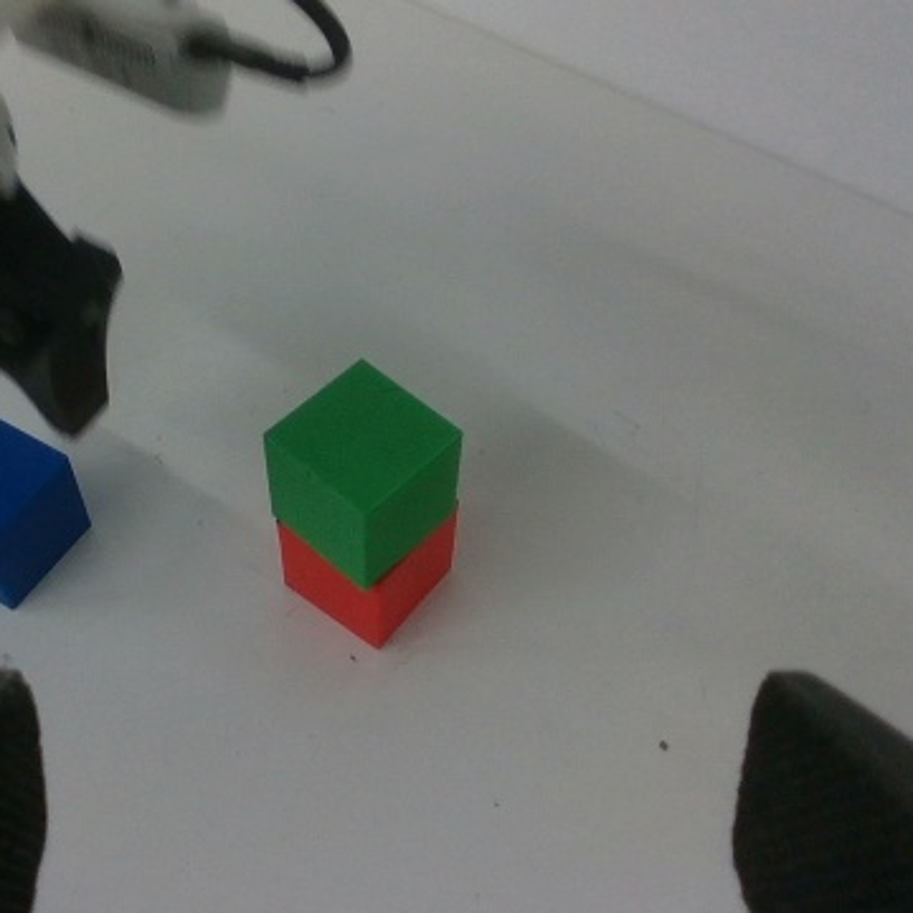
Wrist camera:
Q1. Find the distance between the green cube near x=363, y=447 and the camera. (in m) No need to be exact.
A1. 0.39 m

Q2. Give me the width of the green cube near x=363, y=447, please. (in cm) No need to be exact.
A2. 7 cm

